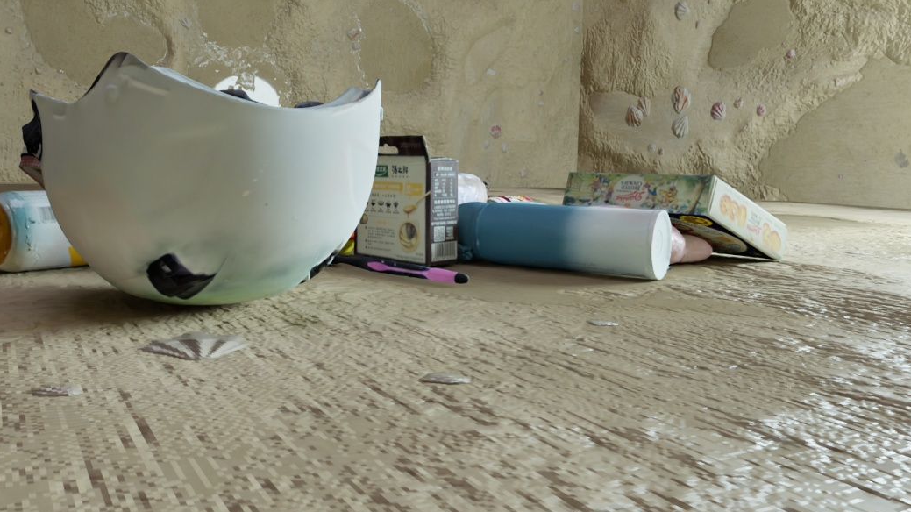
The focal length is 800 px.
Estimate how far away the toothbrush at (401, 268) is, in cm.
72.2
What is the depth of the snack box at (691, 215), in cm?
91.0
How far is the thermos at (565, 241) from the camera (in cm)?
78.1
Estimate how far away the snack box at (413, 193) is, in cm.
81.0
